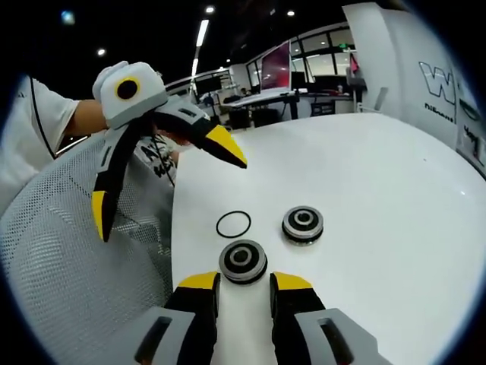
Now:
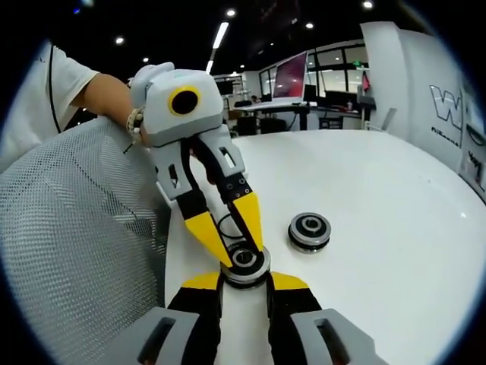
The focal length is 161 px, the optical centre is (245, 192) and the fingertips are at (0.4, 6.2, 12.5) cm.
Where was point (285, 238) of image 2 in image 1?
[280, 233]
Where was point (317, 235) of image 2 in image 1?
[309, 228]
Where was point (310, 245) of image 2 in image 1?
[304, 238]
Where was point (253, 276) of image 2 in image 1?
[249, 273]
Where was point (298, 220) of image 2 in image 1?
[291, 215]
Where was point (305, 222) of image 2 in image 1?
[297, 216]
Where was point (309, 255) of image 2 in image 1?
[304, 247]
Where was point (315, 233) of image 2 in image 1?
[308, 226]
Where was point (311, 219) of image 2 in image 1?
[303, 213]
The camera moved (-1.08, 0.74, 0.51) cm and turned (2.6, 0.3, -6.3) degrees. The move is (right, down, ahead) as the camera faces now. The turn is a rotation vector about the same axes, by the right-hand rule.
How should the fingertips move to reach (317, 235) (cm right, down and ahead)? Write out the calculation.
Match in image 1: (309, 228)
Lens distortion: too large to triangulate
Estimated depth ~ 13.4 cm
Right of the camera ~ 6.6 cm
Down from the camera ~ 4.0 cm
Offset = (right, down, depth) - fingertips = (6.6, 4.0, 13.4) - (0.4, 6.2, 12.5) = (6.2, -2.2, 0.9) cm
Between the fingers? no
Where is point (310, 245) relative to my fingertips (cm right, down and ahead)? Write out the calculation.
Match in image 1: (304, 238)
Lens distortion: too large to triangulate
Estimated depth ~ 13.2 cm
Right of the camera ~ 5.9 cm
Down from the camera ~ 4.8 cm
Offset = (right, down, depth) - fingertips = (5.9, 4.8, 13.2) - (0.4, 6.2, 12.5) = (5.5, -1.4, 0.7) cm
Between the fingers? no
